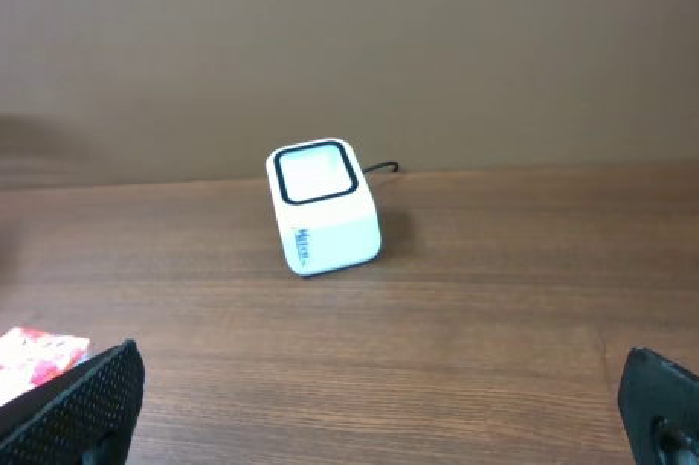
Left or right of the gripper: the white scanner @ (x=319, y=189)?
left
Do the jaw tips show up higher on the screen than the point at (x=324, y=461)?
yes
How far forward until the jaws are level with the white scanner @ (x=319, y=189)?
around 0.347 m
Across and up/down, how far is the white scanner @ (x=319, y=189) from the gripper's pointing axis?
left: 0.060 m, down: 0.120 m
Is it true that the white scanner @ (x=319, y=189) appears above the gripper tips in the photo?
yes
